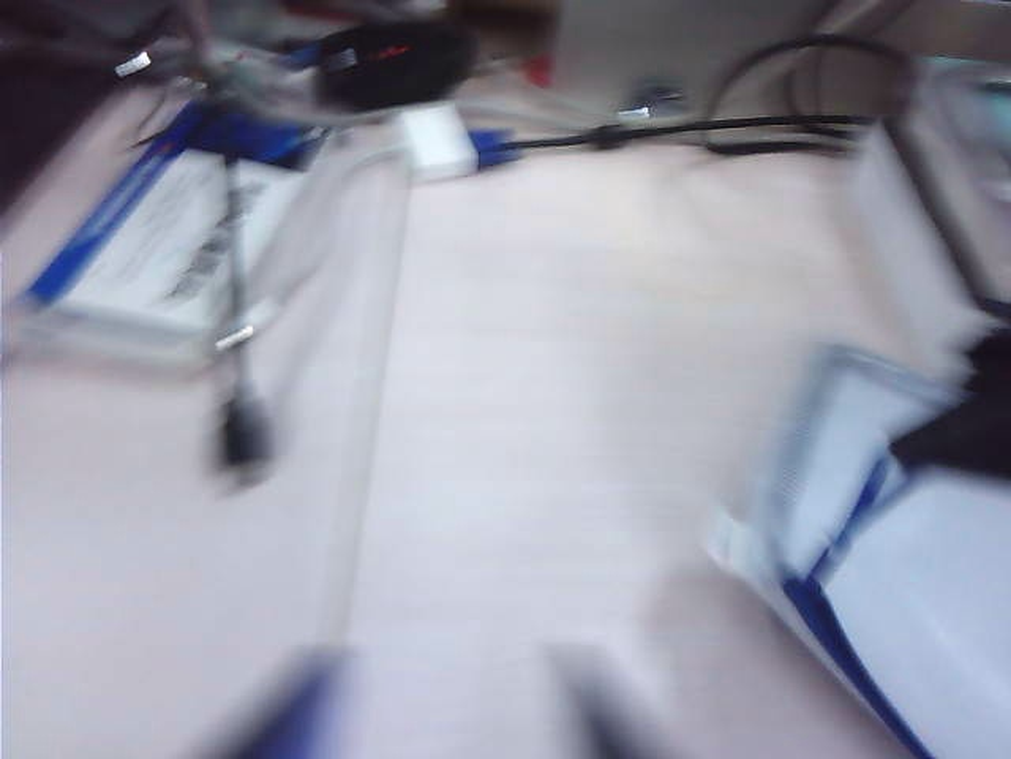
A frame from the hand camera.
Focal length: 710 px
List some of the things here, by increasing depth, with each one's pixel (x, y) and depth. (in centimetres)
1. black cable: [247, 445], 32.5 cm
2. white power adapter: [438, 144], 47.4 cm
3. black oval object: [367, 65], 48.4 cm
4. black cable: [605, 136], 51.1 cm

